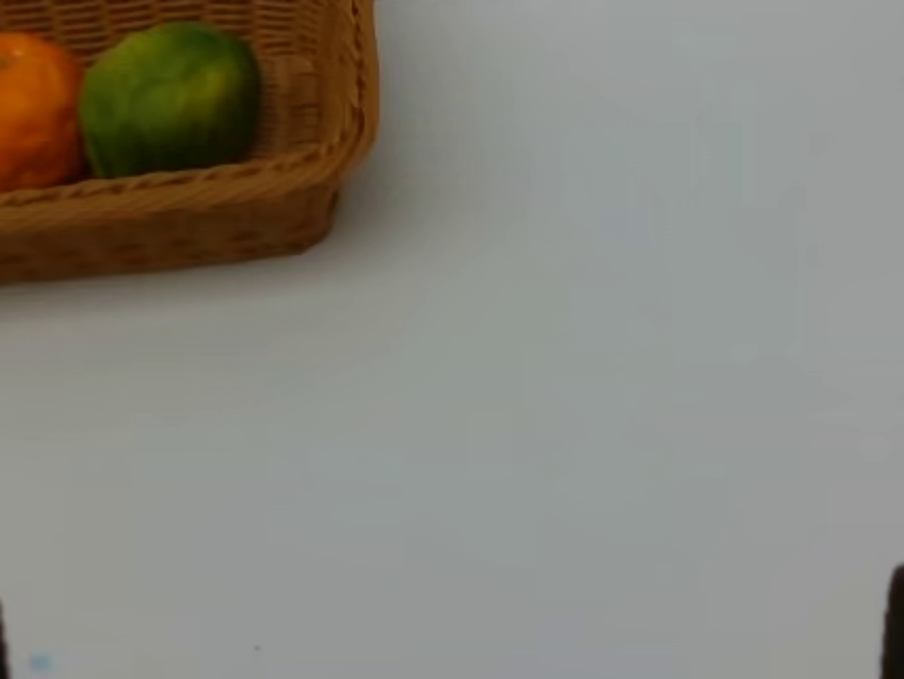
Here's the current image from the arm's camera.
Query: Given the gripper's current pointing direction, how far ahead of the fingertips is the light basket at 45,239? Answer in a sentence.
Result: Ignoring sideways offset, the light basket at 45,239 is ahead of the fingertips along the approach axis by 15.1 inches.
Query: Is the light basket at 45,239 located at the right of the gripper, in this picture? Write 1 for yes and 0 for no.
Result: 0
